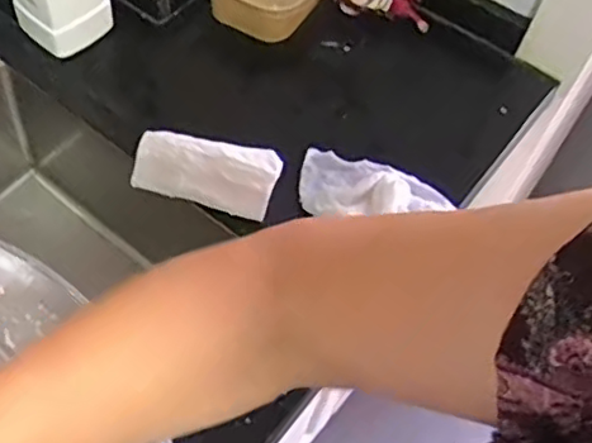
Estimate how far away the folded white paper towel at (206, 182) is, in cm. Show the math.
Edges: (135, 154), (273, 188)
True span ≈ 12.9 cm
Apparent span = sqrt((273 - 135)^2 + (188 - 154)^2) = 142 px
Focal length ≈ 740 px
Distance from the camera = focal length * true span / apparent span = 740 * 12.9 / 142 = 67.2 cm
